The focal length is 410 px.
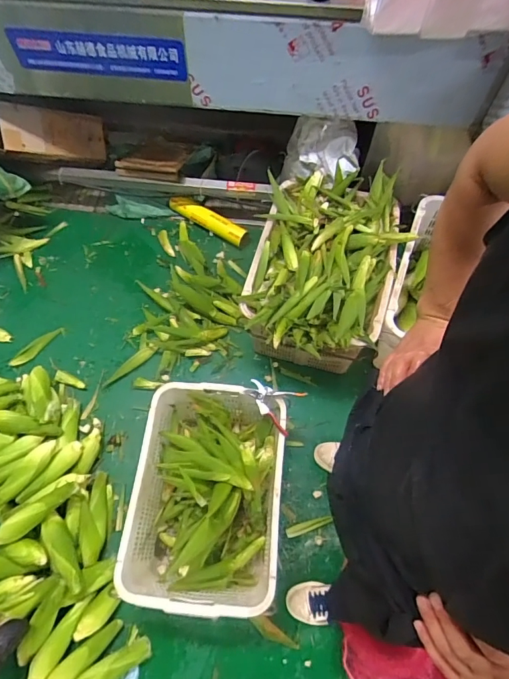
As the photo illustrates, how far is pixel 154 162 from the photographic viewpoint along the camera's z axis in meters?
1.790

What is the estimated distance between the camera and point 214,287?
68.82 inches

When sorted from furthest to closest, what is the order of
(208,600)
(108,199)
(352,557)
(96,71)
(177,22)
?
(108,199)
(96,71)
(177,22)
(208,600)
(352,557)

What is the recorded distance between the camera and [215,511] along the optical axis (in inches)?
44.62

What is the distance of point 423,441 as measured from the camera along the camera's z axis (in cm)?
41.3

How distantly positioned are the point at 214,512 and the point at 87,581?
0.493 meters

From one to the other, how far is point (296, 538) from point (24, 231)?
183.9 centimetres

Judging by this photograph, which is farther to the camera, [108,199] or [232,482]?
[108,199]

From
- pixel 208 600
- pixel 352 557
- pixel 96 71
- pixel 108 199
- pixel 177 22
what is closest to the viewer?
pixel 352 557

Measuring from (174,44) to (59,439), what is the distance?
1.361 m

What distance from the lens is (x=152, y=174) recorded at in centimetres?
183.1

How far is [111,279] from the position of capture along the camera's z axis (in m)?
1.858

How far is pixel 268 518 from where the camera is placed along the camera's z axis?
1281mm

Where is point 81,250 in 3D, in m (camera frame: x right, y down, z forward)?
(-0.829, -0.426, 1.945)

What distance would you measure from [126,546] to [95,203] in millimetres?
1647

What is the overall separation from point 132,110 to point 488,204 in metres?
1.790

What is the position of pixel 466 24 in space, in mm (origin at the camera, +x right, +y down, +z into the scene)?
(523, -776, 1004)

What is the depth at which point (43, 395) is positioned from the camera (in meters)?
1.492

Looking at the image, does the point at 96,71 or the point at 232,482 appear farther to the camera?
the point at 96,71

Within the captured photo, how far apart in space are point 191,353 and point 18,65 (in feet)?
4.021

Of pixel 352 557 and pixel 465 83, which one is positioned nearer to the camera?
pixel 352 557

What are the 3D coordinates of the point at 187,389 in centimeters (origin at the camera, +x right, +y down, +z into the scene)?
(-21.5, 16.1, 131.1)

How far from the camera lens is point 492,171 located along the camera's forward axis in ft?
1.539
